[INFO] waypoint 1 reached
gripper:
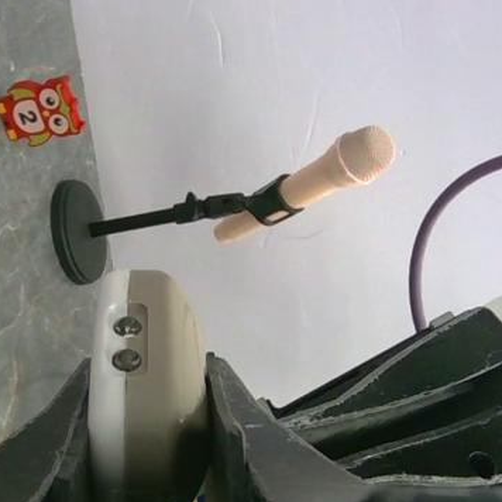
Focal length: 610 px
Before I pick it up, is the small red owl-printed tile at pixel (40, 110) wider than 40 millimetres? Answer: Yes.
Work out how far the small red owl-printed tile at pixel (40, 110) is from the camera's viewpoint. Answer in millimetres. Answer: 532 millimetres.
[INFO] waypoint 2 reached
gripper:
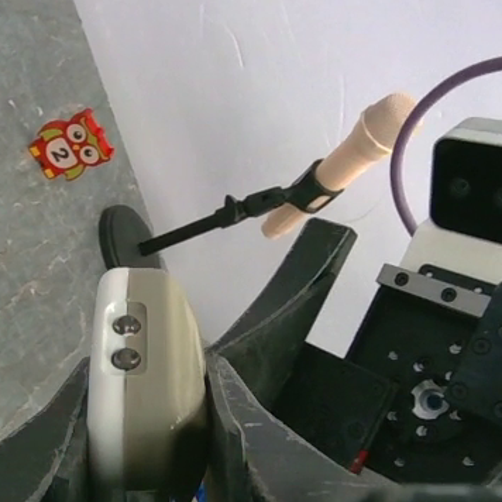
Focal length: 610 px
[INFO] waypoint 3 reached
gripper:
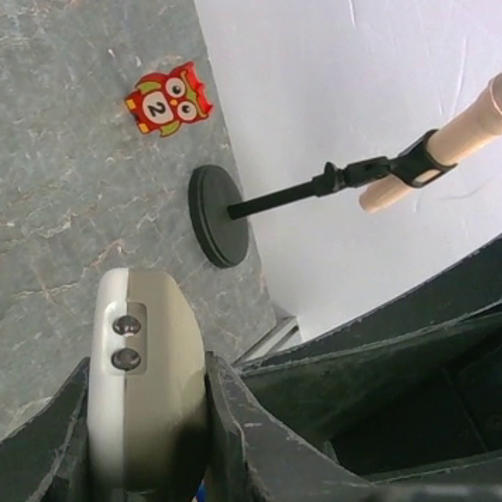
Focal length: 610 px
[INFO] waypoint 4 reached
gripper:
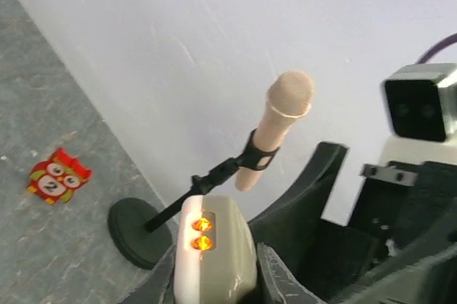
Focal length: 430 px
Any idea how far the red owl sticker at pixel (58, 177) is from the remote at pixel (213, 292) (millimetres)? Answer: 449 millimetres.
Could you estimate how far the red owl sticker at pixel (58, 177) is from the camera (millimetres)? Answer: 505 millimetres.
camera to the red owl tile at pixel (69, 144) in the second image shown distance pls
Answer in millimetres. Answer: 563 millimetres.
